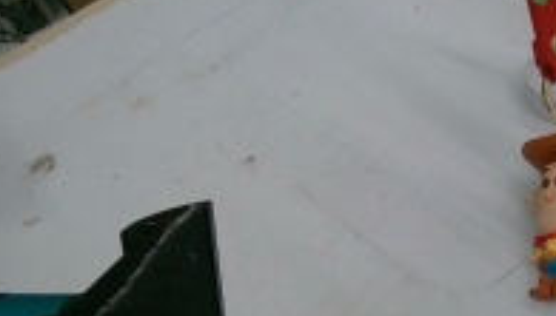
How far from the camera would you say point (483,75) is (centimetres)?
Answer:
33.3cm
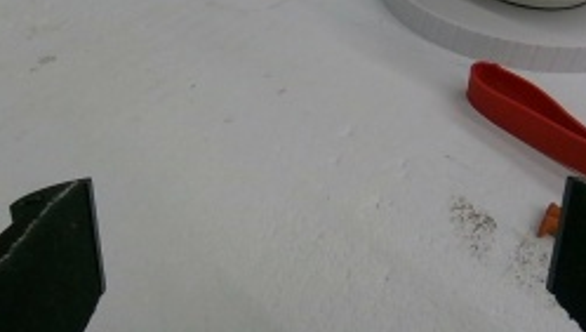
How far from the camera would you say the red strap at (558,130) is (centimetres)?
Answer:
21.4cm
